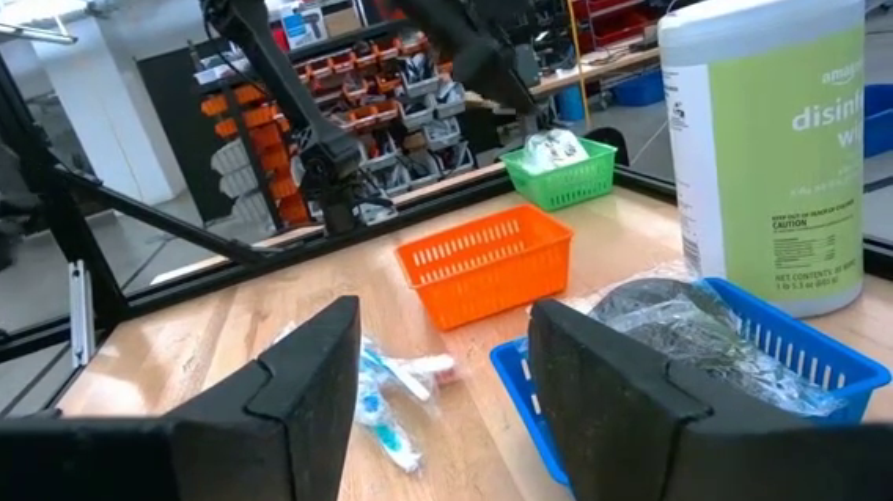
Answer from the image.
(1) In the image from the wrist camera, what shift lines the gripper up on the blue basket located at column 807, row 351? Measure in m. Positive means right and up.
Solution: (0.196, -0.089)
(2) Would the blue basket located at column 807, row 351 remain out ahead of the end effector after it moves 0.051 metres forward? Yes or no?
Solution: yes
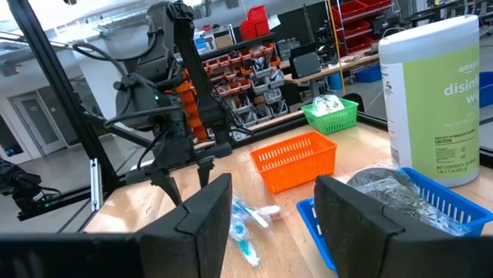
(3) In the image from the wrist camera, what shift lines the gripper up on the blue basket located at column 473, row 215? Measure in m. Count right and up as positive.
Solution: (0.197, -0.089)
